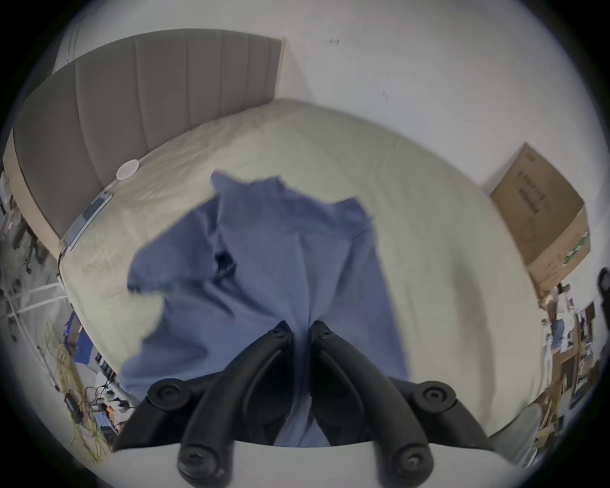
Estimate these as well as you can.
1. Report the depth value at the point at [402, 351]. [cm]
17.1 centimeters.
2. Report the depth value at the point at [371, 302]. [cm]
20.2 centimeters.
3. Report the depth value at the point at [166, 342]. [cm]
12.6 centimeters.
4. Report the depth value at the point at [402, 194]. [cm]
36.3 centimeters.
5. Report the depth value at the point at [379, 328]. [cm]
18.4 centimeters.
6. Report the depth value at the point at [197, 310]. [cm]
15.2 centimeters.
